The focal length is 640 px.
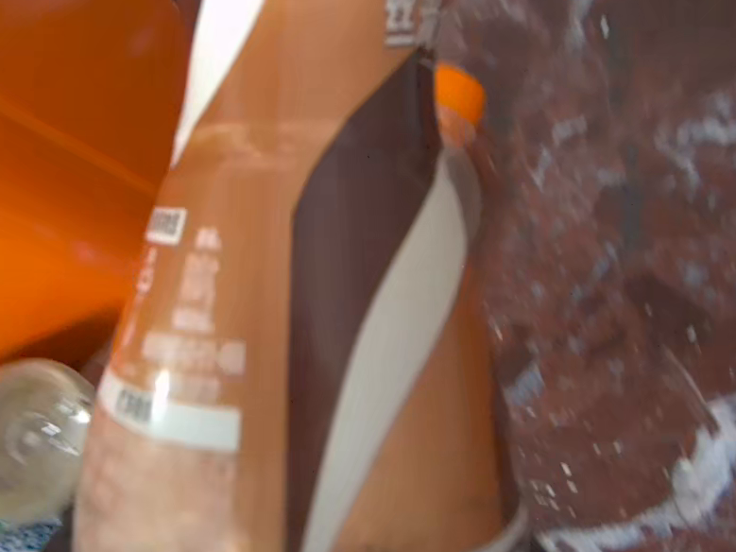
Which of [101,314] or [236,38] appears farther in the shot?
[101,314]

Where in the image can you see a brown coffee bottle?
(303,244)

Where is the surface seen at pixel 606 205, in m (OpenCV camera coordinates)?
(0.094, -0.029, 0.271)

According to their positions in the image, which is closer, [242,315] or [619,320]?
[242,315]

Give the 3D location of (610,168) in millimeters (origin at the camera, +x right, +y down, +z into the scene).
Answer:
(97, -43, 273)

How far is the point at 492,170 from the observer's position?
29.7cm

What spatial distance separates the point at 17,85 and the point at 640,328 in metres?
0.271

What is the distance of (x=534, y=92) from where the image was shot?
29.8 cm

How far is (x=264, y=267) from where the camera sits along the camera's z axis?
64mm

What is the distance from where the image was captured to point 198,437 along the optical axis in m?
0.062

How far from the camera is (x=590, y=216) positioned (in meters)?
0.272

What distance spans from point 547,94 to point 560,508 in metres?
0.159

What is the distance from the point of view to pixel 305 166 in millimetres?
66

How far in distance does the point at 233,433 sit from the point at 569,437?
0.215m

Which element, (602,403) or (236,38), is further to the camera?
(602,403)

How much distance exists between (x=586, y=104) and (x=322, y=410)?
25.7 cm

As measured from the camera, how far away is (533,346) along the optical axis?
0.270m

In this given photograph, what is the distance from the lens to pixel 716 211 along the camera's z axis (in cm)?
25.3
